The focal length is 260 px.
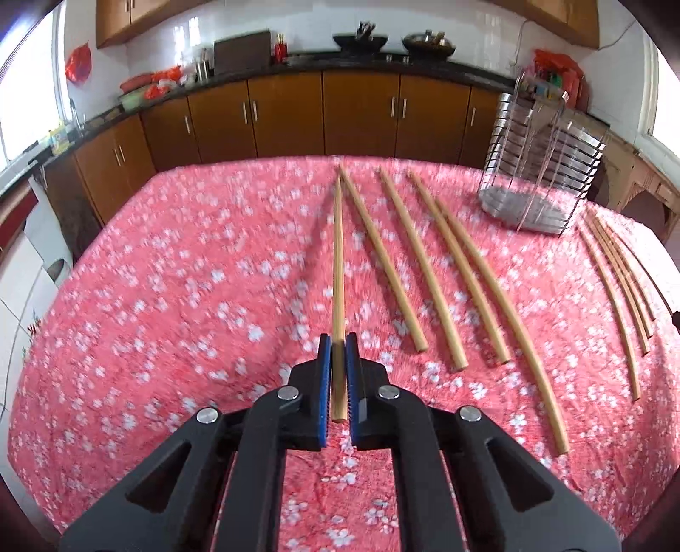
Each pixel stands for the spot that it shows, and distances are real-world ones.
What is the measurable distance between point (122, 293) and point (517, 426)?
0.316m

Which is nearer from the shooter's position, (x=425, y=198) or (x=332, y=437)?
(x=332, y=437)

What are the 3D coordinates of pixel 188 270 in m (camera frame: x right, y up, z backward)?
(-0.127, 0.005, -0.196)

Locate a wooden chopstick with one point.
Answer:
(338, 263)

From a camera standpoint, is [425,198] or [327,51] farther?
[327,51]

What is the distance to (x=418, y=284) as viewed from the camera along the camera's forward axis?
0.608 ft

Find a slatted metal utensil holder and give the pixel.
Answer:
(540, 170)

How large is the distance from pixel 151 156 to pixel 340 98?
1.230 meters

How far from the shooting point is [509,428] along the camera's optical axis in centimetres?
10.9

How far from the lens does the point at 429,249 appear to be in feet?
0.694

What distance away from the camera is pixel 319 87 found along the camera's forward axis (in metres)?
1.024

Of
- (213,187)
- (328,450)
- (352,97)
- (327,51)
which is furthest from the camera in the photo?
(327,51)

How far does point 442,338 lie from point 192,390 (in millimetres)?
158

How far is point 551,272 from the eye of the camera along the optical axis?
193 mm

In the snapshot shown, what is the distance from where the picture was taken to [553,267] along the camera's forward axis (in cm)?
19.8

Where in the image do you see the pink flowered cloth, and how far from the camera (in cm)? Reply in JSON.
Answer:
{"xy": [170, 297], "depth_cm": 17.5}

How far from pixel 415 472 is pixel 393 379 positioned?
0.098 meters

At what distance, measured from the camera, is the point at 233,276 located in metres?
0.191

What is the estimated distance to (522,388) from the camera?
12.4cm

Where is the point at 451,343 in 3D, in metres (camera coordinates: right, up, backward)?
(0.069, -0.041, -0.147)
